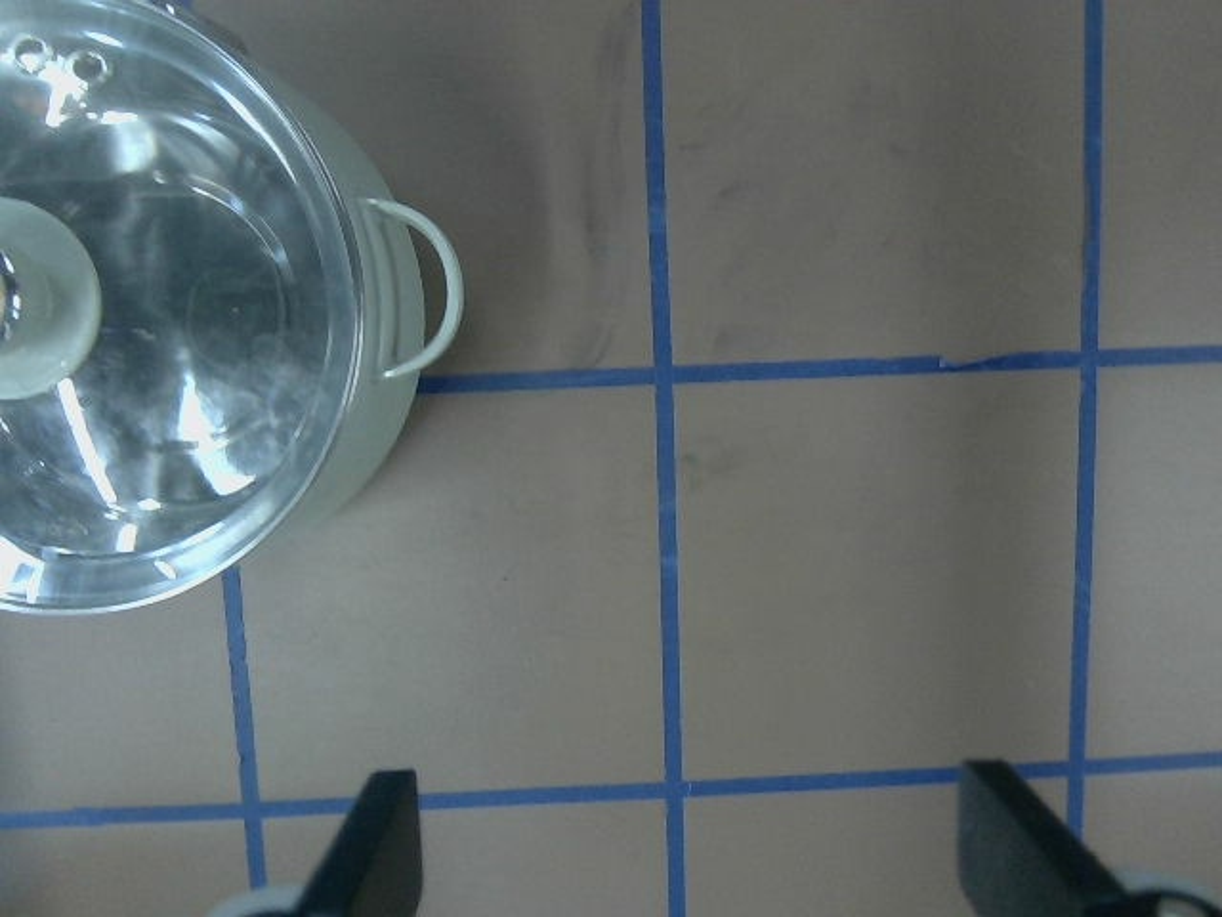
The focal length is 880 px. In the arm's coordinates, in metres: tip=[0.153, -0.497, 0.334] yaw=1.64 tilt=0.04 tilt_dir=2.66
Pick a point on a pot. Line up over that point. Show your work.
Pot: pixel (214, 352)
Where the gripper would land: (628, 525)
Error right in the picture ≈ -0.203 m
Error up in the picture ≈ 0.096 m
Picture right, in the arm's axes = (cos(yaw), sin(yaw)) = (cos(1.64), sin(1.64)) = (-0.069, 0.998)
Picture up, in the arm's axes = (-sin(yaw), cos(yaw)) = (-0.998, -0.069)
Move = error right * picture right + error up * picture up = -0.203 * (-0.069, 0.998) + 0.096 * (-0.998, -0.069) = (-0.082, -0.209) m
Target = tip + move = (0.153, -0.497) + (-0.082, -0.209) = (0.071, -0.706) m
Distance to move = sqrt((-0.082)^2 + (-0.209)^2) = 0.225 m
Lined up already (within 0.02 m)? 0.225 >= 0.02, so no
